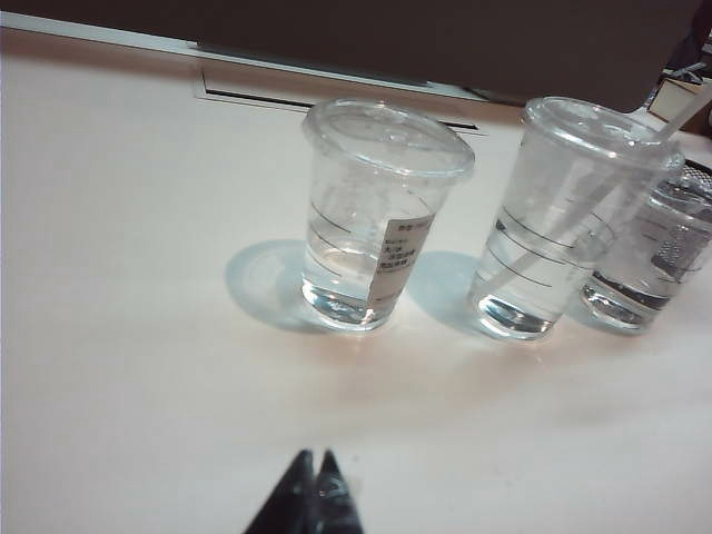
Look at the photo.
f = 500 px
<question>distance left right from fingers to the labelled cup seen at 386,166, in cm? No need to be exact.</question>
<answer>2 centimetres to the right</answer>
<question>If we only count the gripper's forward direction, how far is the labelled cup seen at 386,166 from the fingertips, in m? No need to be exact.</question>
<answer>0.18 metres</answer>
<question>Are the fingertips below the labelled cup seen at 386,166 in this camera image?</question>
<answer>yes</answer>
